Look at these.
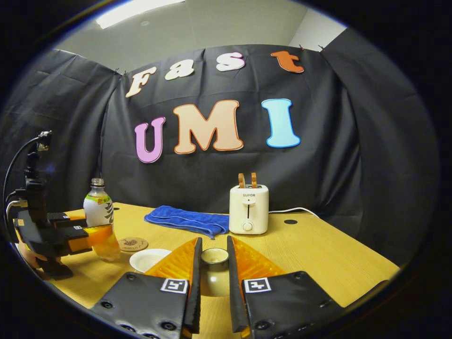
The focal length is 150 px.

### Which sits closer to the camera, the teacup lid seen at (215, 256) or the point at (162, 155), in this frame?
teacup lid seen at (215, 256)

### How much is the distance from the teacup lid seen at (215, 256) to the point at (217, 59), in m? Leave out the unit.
1.396

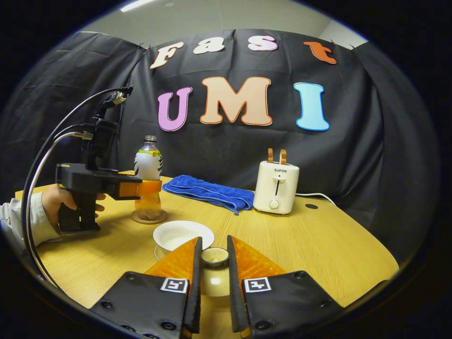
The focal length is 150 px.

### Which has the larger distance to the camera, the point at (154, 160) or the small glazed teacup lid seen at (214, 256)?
point at (154, 160)

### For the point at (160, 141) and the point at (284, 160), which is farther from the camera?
point at (160, 141)

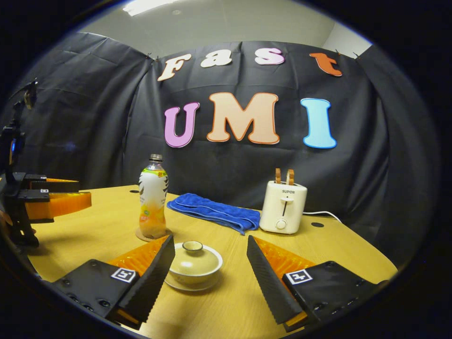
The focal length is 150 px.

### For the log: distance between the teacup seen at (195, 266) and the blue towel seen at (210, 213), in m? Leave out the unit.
0.352

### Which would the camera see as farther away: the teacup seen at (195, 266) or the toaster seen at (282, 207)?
toaster

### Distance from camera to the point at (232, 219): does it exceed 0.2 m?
yes

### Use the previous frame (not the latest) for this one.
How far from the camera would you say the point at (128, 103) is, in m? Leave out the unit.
1.017

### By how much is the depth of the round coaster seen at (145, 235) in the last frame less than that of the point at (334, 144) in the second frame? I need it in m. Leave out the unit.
0.280

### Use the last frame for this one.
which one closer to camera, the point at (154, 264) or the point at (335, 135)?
point at (154, 264)

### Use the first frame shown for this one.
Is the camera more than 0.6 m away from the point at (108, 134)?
yes

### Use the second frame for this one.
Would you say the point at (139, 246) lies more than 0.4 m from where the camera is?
no

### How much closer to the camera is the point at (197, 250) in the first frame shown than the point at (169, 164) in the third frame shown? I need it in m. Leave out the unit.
0.851

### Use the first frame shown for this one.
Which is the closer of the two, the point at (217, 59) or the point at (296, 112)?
point at (296, 112)

